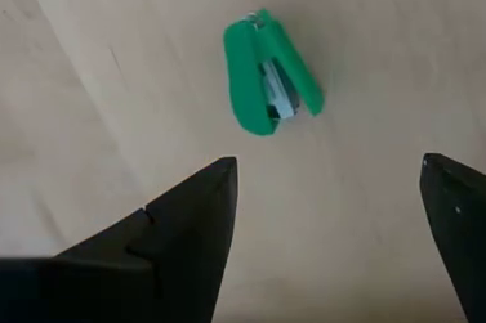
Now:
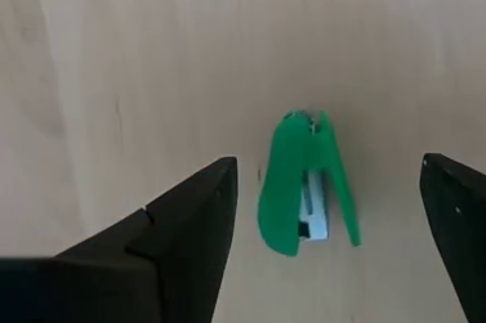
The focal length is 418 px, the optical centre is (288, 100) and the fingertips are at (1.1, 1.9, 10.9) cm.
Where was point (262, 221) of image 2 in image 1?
[237, 111]
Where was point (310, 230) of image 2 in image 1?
[278, 111]
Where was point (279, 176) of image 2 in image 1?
[239, 75]
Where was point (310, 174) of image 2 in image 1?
[265, 66]
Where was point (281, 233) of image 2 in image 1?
[255, 118]
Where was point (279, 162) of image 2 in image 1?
[235, 63]
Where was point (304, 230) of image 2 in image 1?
[275, 113]
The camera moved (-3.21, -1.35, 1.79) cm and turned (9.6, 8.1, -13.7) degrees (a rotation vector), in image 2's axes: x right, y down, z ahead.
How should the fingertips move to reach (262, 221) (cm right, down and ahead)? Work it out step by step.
Match in image 1: (237, 111)
Lens distortion: small
Corrected for the turn = (237, 111) rotated by (-9.6, -8.1, 13.7) degrees = (165, 162)
Shift in x = 165 − 262 = -97 px
Pixels from centre = 165 − 288 = -123 px
Depth = (focal length × move right − pixels from centre × move ahead) / shift = (418 × (-3.21) − (-123) × 1.79) / (-97) = (-1341.78 − (-220.17)) / (-97) = -1121.61 / (-97) = 11.6 cm
Right of the camera = (x − centre x) × depth / focal length = (262 − 288) × 11.6 / 418 = -0.7 cm
Down from the camera = (y − centre y) × depth / focal length = (221 − 100) × 11.6 / 418 = 3.4 cm
Offset = (right, down, depth) − fingertips = (-0.7, 3.4, 11.6) − (1.1, 1.9, 10.9) = (-1.8, 1.5, 0.7) cm
Between the fingers? maybe
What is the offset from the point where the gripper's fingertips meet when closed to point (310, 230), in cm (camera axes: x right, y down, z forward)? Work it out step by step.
Match in image 1: (278, 111)
Lens distortion: small
Corrected for the turn = (278, 111) rotated by (-9.6, -8.1, 13.7) degrees = (207, 172)
Shift in x = 207 − 310 = -103 px
Pixels from centre = 207 − 288 = -81 px
Depth = (focal length × move right − pixels from centre × move ahead) / shift = (418 × (-3.21) − (-81) × 1.79) / (-103) = (-1341.78 − (-144.99)) / (-103) = -1196.79 / (-103) = 11.6 cm
Right of the camera = (x − centre x) × depth / focal length = (310 − 288) × 11.6 / 418 = 0.6 cm
Down from the camera = (y − centre y) × depth / focal length = (230 − 100) × 11.6 / 418 = 3.6 cm
Offset = (right, down, depth) − fingertips = (0.6, 3.6, 11.6) − (1.1, 1.9, 10.9) = (-0.5, 1.7, 0.7) cm
Between the fingers? no
